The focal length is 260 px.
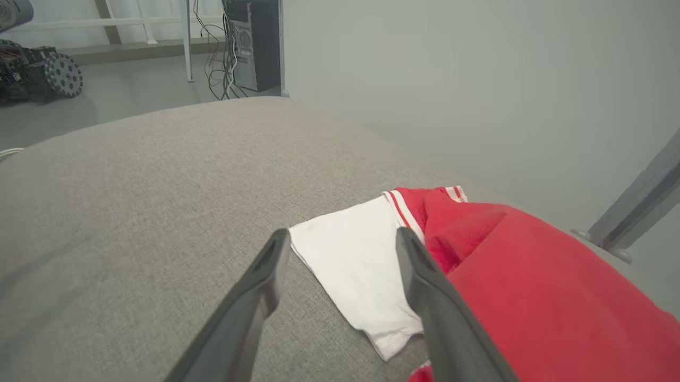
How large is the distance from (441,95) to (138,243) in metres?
0.613

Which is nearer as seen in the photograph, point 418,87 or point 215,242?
point 215,242

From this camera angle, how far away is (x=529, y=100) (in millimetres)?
480

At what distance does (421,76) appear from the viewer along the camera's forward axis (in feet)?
1.964

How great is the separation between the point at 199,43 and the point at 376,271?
279.7 cm

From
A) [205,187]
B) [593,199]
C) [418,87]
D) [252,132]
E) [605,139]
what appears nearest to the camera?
[205,187]

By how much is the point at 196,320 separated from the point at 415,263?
0.499 ft

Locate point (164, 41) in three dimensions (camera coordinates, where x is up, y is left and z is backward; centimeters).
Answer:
(138.2, 141.9, -207.0)

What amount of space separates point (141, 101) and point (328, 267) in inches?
67.19

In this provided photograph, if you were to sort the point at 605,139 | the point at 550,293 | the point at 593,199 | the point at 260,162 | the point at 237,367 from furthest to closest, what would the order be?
the point at 593,199 → the point at 605,139 → the point at 260,162 → the point at 550,293 → the point at 237,367

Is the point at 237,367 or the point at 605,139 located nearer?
the point at 237,367

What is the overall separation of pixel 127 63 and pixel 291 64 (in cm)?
186.3

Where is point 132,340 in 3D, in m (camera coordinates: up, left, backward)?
(-0.080, 0.128, -0.158)

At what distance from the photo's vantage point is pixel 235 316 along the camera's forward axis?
0.222ft

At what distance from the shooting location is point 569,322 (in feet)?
0.380

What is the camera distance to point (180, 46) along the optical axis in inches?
83.47

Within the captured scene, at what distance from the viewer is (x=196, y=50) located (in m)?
2.217

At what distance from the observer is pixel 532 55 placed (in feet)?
1.476

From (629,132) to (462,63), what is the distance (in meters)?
0.308

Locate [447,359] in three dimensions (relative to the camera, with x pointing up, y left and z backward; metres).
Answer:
(-0.034, -0.025, -0.060)

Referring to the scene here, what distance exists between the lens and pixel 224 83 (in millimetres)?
1545

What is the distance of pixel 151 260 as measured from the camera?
7.79 inches

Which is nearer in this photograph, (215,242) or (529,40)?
(215,242)
